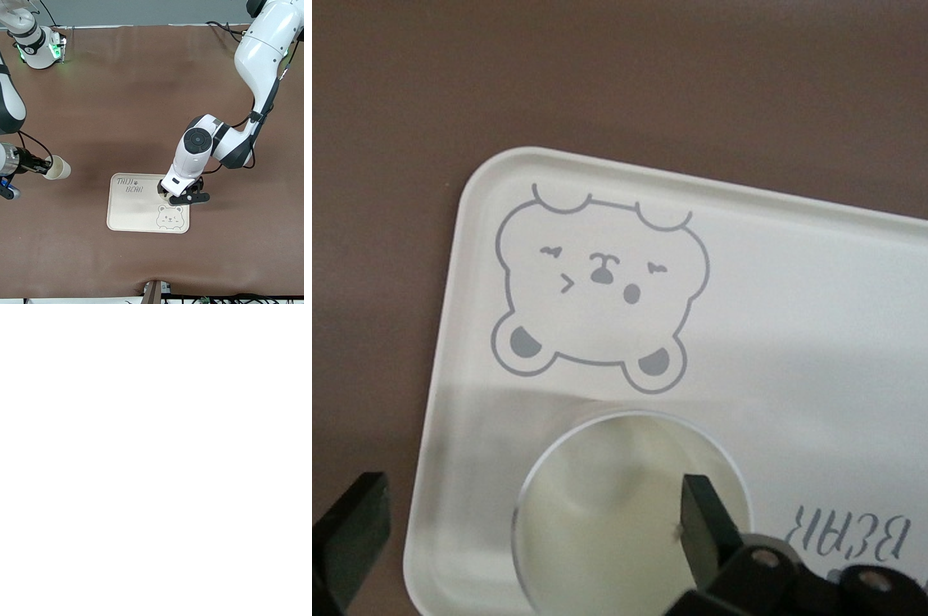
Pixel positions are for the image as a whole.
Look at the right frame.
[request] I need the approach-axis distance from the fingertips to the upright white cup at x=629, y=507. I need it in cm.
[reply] 6.6cm from the fingertips.
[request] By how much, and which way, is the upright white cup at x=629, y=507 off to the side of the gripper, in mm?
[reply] It comes to 40mm to the right.
